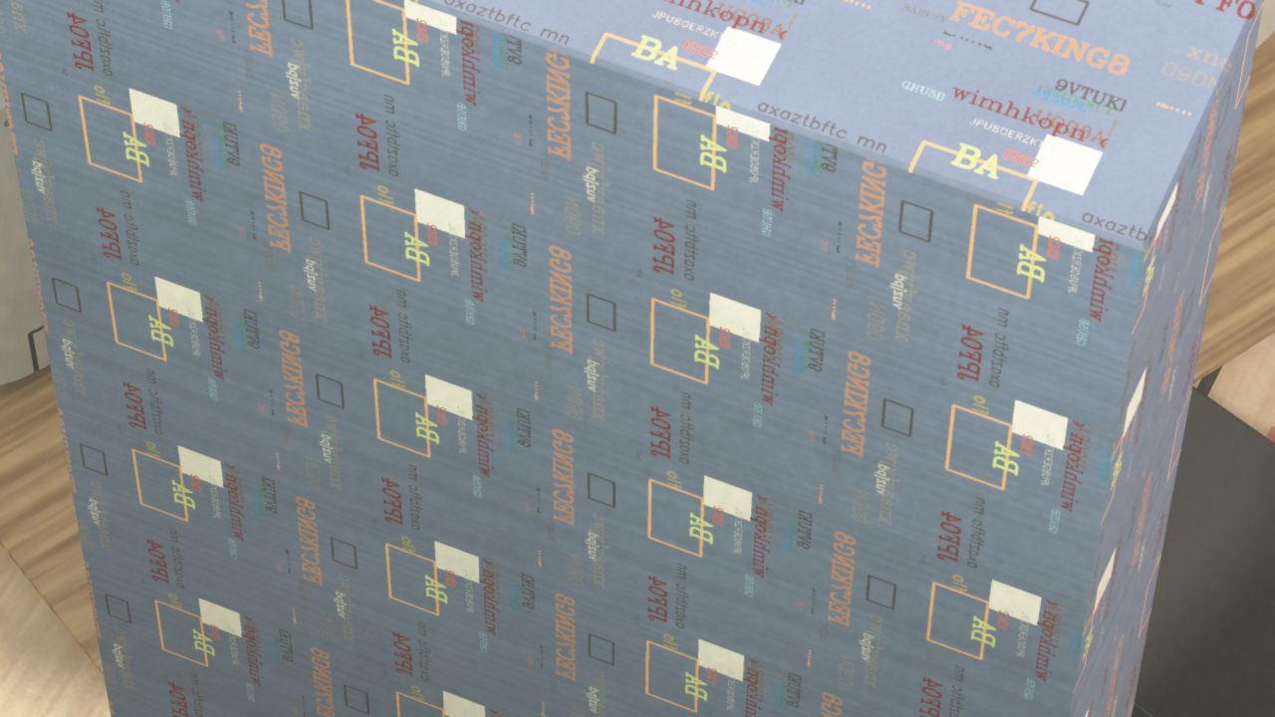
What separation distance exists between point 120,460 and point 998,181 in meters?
0.224

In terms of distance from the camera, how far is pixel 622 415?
2.394 feet

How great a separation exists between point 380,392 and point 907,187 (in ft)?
0.448

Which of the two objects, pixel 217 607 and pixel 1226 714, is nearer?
pixel 217 607

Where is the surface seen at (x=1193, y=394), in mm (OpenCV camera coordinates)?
(119, 8, 960)

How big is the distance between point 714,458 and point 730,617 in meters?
0.046

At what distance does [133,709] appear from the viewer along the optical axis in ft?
2.905

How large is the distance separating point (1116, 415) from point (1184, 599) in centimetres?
26.3

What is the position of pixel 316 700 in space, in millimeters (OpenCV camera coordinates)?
(-61, 65, 850)

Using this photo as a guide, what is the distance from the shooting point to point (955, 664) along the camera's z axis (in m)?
0.746

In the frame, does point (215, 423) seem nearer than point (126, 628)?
Yes

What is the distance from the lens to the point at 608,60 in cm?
65.9

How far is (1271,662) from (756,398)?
24.5 cm

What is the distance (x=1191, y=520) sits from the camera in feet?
3.087

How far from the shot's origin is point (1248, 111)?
101.6cm

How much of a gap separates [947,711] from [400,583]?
0.348ft

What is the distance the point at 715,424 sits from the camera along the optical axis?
720 mm

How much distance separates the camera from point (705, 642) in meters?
0.774

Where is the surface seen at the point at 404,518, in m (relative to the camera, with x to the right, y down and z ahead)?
(-0.041, 0.028, 0.784)

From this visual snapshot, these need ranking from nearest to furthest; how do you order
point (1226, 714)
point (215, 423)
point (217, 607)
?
point (215, 423), point (217, 607), point (1226, 714)

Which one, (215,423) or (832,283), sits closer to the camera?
(832,283)

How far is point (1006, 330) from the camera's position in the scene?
2.192 ft

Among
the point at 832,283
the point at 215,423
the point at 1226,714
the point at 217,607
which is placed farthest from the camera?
the point at 1226,714
